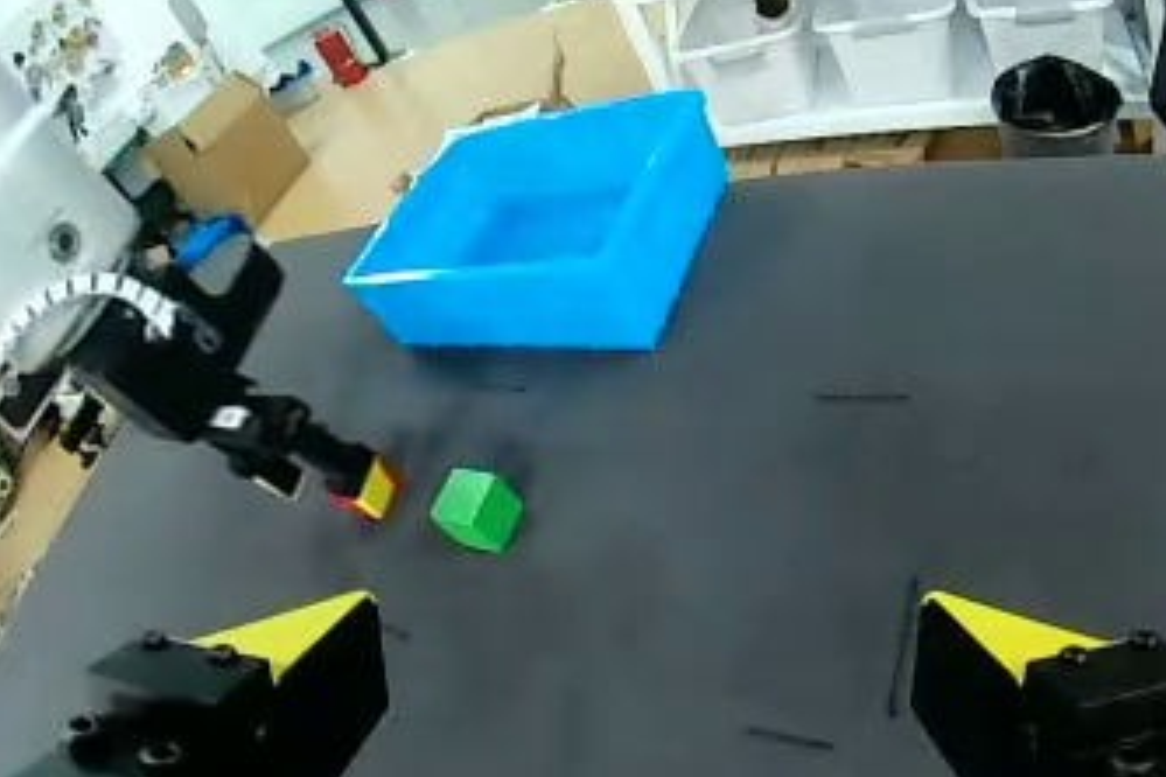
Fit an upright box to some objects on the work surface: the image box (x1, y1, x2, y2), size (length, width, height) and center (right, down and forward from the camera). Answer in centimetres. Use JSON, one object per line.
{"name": "green cube", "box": [431, 469, 522, 553], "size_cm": [3.3, 3.2, 2.8], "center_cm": [-5.4, 6.5, 37.6]}

